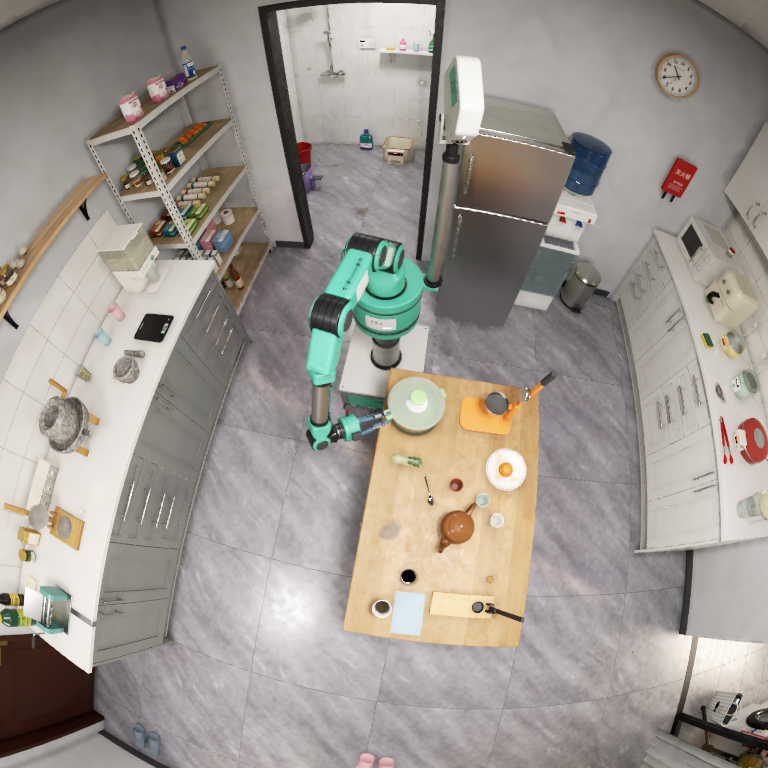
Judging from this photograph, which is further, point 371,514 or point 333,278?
point 371,514

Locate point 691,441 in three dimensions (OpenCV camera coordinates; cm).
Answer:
(186.3, 34.8, 163.7)

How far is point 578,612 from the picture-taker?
5.945 feet

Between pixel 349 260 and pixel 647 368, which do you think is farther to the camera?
pixel 647 368

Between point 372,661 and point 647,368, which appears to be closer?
point 372,661

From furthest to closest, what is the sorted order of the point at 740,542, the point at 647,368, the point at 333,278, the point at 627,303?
the point at 627,303
the point at 647,368
the point at 740,542
the point at 333,278

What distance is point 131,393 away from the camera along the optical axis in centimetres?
149.8

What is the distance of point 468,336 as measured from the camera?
2.699m

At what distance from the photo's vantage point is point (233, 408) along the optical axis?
8.025 ft

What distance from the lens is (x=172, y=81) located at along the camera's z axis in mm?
1243

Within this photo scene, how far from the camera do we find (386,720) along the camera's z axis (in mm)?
1547

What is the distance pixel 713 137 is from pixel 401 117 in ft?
11.209

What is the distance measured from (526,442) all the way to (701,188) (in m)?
2.325

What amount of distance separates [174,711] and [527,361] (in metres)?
3.661

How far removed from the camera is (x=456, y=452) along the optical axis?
5.092ft

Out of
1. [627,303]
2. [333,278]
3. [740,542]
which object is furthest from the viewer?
[627,303]

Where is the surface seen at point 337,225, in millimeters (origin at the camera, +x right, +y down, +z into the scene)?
(-447, -1523, 3257)

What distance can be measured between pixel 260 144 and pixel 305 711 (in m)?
3.825

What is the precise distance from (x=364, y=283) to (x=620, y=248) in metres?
2.472

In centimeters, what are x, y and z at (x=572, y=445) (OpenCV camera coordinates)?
(133.3, 43.5, 231.7)

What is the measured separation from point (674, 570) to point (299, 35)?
616.8cm

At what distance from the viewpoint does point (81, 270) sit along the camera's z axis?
56.63 inches

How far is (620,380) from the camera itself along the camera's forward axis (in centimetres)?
253.8
